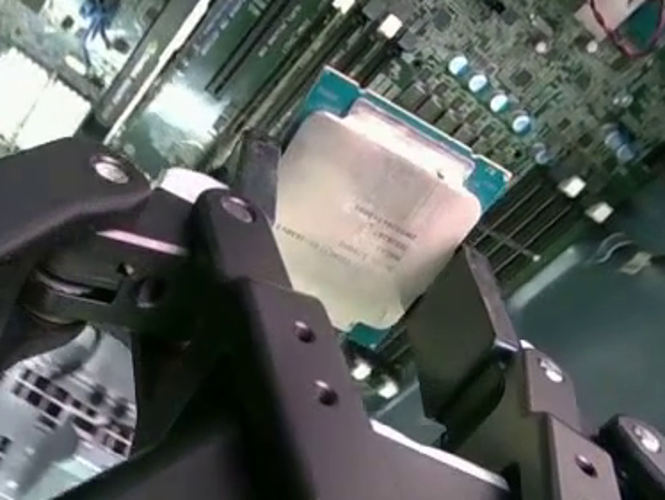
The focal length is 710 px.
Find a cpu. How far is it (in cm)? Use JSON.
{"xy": [381, 205], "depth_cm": 15.0}
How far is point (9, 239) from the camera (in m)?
0.09
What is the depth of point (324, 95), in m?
0.14
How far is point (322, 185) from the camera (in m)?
0.15
